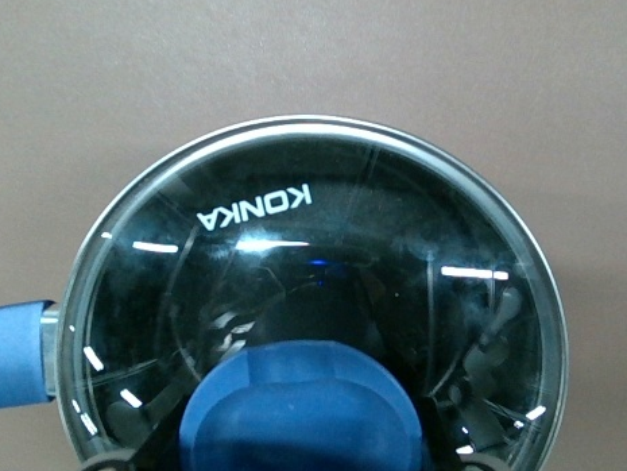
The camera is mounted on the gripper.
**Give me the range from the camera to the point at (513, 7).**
about 23.2 cm

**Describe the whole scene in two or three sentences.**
A round, dark pot covered by a glass lid with a metal rim sits on a plain brownish surface, seen from above. A blue knob is at the bottom of the view, a blue handle sticks out to the left, and the word KONKA appears upside down in white on the lid. Bright lights and dark shapes are reflected in the shiny glass.

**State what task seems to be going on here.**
The gripper seems to be positioned over a lidded pot, perhaps to grasp the lid's knob.

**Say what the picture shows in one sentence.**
The picture shows a pot with a clear glass lid, a blue knob and a blue side handle on a plain brownish surface.

